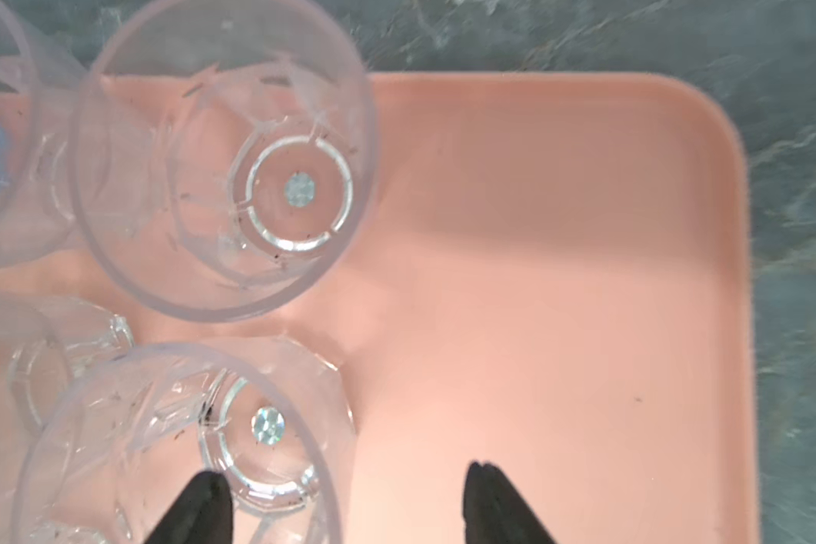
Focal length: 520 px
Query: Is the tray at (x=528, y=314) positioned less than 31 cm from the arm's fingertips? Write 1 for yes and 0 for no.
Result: 1
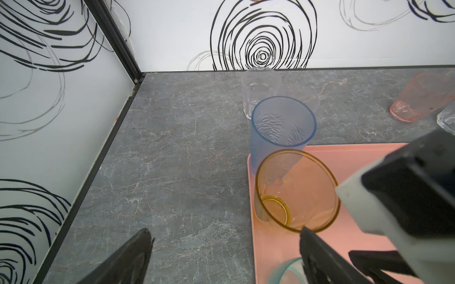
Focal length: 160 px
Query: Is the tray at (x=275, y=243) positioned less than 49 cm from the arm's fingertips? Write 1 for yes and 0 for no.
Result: 1
